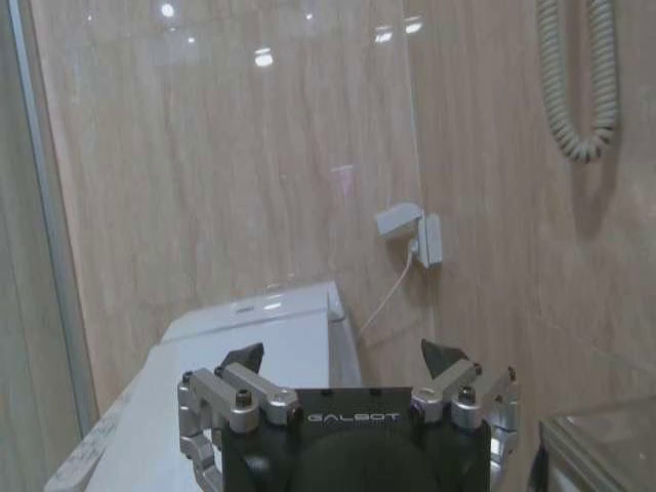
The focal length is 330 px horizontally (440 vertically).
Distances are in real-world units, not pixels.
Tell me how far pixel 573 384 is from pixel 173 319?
3.166 ft

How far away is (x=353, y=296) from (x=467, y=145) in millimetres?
480

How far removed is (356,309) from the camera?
0.981 meters

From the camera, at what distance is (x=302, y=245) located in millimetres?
978

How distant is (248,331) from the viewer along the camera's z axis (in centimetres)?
65.0

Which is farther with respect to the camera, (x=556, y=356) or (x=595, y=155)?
(x=556, y=356)

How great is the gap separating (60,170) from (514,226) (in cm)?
118.1

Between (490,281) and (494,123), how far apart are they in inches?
7.85

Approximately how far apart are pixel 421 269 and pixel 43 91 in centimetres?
116.4

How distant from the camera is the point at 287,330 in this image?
630mm

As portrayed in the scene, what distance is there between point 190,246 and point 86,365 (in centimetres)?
40.7

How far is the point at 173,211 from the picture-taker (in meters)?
0.978

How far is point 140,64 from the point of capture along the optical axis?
954mm

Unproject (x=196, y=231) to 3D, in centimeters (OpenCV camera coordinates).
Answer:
(-40.9, -4.7, 98.3)

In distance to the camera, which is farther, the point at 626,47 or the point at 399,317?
the point at 399,317

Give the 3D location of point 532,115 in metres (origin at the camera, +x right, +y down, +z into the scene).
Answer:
(0.252, -0.131, 0.418)

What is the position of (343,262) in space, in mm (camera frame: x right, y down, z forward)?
(31, 23, 973)

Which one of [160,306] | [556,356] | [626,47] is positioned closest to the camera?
[626,47]

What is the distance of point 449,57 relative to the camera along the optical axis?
0.669 metres

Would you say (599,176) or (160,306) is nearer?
(599,176)

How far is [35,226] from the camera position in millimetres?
901

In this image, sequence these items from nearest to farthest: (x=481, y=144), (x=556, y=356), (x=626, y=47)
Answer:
(x=626, y=47), (x=556, y=356), (x=481, y=144)

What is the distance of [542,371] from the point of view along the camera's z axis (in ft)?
1.478
